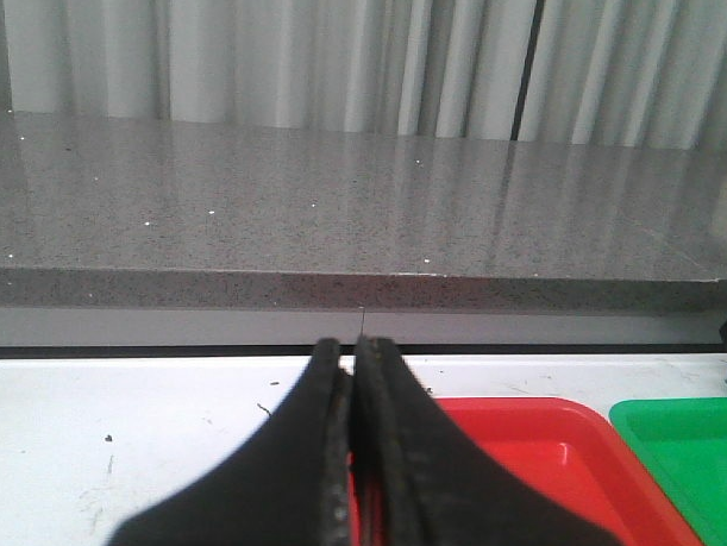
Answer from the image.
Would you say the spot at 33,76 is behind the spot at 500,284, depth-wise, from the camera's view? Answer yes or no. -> Yes
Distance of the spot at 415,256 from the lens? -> Looks like 24.2 inches.
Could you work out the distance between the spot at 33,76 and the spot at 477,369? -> approx 37.2 inches
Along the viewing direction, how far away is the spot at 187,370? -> 22.1 inches or so.
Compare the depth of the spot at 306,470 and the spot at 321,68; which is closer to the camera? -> The spot at 306,470 is nearer the lens.
